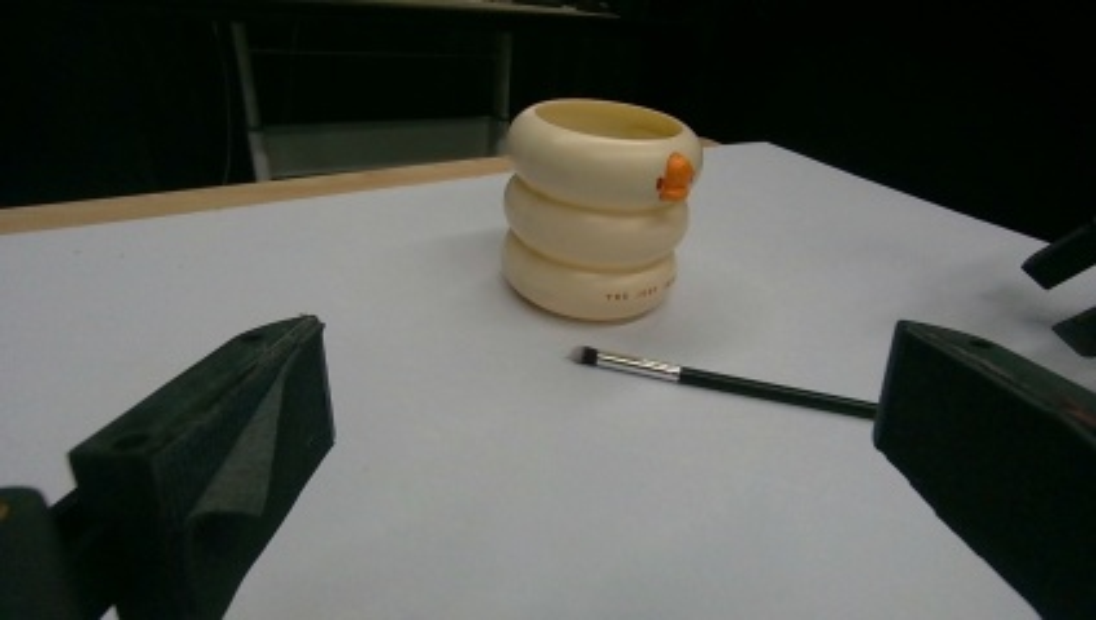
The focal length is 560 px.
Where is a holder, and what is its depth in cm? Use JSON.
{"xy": [600, 205], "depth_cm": 26.9}
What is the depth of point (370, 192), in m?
0.442
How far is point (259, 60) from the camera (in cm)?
148.7
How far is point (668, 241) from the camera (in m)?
0.290
